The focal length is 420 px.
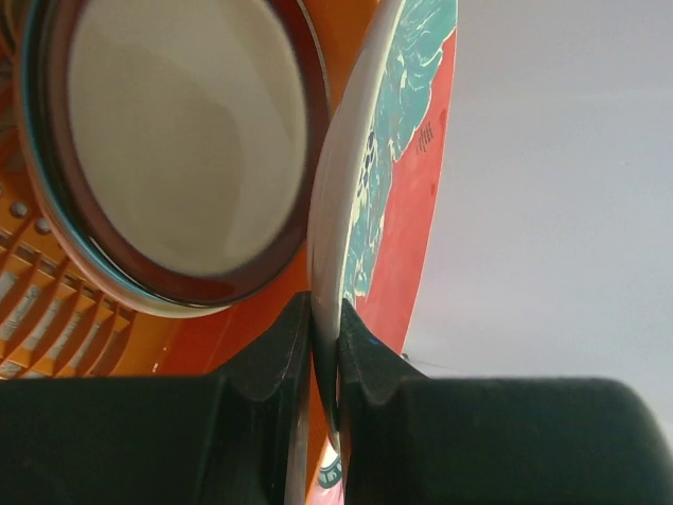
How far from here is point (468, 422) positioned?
0.104ft

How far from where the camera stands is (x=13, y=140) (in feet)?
0.720

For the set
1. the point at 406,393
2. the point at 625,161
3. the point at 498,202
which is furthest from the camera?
the point at 498,202

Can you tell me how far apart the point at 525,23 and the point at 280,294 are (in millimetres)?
276

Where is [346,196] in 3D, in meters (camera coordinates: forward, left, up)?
(0.119, -0.003, 0.016)

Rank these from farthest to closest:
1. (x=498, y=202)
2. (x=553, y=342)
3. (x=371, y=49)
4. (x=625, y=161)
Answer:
1. (x=553, y=342)
2. (x=498, y=202)
3. (x=625, y=161)
4. (x=371, y=49)

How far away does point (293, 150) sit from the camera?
11.88 inches

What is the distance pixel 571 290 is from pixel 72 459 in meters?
0.670

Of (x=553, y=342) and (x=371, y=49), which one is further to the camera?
(x=553, y=342)

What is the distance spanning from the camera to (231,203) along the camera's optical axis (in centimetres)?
25.9

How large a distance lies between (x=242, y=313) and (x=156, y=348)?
7.0 cm

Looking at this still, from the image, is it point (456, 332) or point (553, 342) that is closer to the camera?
point (553, 342)

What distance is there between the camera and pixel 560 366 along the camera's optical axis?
2.774 feet

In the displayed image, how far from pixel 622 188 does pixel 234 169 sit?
1.254 feet

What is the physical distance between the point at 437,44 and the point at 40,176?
0.177m

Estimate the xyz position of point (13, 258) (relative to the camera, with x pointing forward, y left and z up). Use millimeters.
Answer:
(222, 178, -3)

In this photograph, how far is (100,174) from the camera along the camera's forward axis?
185 mm

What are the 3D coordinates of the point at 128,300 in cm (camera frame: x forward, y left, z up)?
(22.0, 11.2, -2.6)

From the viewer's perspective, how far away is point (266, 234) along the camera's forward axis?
287 mm

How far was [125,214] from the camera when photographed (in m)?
0.197

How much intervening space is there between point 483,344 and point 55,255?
0.803m

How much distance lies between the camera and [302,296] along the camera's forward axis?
0.144 meters

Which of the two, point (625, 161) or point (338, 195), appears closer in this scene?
point (338, 195)
